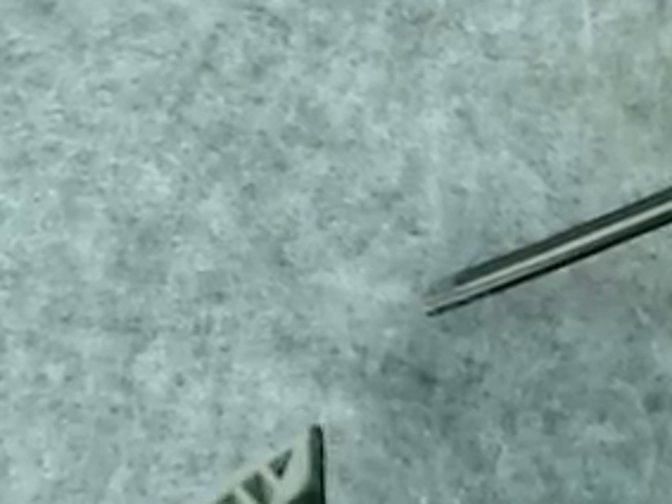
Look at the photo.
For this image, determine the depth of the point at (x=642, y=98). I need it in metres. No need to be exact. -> 0.16 m
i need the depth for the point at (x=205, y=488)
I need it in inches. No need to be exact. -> 6 in
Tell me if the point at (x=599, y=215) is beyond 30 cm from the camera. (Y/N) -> N
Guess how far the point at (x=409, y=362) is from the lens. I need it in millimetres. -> 153 mm
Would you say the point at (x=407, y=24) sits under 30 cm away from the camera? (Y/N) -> Y
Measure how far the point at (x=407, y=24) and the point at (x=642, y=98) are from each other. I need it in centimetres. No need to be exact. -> 4 cm
